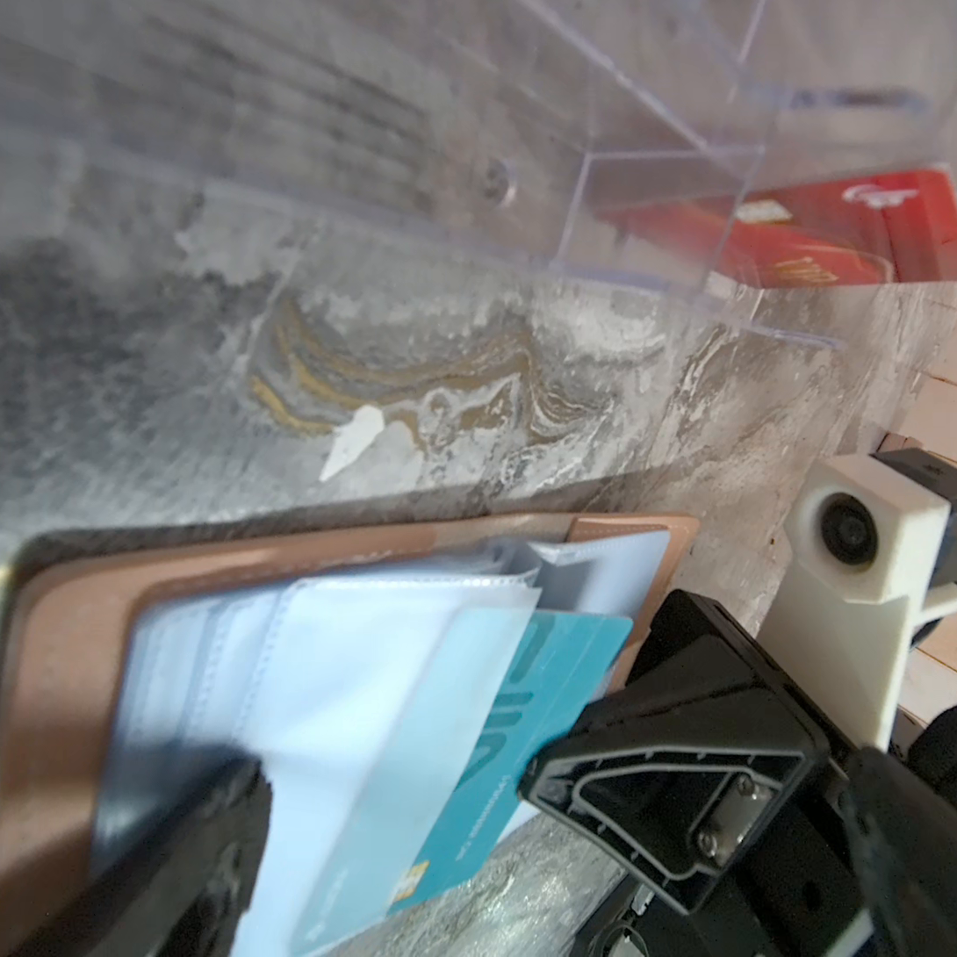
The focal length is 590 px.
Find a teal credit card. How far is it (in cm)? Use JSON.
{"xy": [571, 643], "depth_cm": 14.7}
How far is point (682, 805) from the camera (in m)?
0.178
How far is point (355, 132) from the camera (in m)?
0.073
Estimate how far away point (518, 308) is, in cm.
10.7
